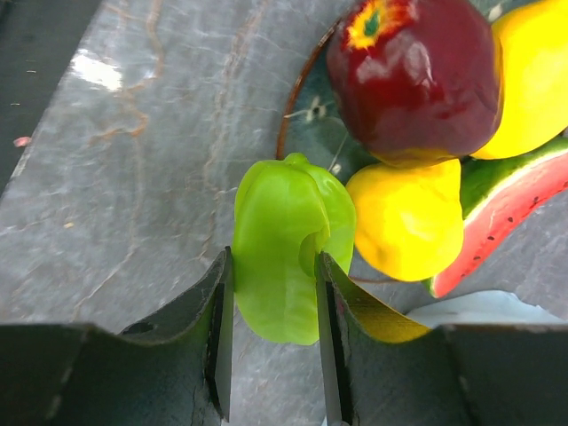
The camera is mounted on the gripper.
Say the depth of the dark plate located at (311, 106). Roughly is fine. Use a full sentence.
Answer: The dark plate located at (311, 106) lies at roughly 19cm from the camera.
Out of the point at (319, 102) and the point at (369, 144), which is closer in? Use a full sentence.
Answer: Depth-wise, of the point at (319, 102) and the point at (369, 144), the nearer is the point at (369, 144).
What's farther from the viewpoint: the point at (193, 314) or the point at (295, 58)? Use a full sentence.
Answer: Between the point at (295, 58) and the point at (193, 314), the one that lies farther from the camera is the point at (295, 58).
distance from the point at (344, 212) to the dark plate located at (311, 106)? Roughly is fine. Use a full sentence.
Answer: Going straight from the point at (344, 212) to the dark plate located at (311, 106) covers 7cm.
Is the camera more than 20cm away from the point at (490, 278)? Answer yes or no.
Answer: yes
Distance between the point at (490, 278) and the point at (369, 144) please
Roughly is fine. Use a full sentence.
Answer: A straight line from the point at (490, 278) to the point at (369, 144) would be 28cm long.
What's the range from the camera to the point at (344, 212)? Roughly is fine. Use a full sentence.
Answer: The point at (344, 212) is at a depth of 15cm.
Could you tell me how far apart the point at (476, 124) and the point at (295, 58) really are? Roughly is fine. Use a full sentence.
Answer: The estimated distance from the point at (295, 58) to the point at (476, 124) is 10cm.
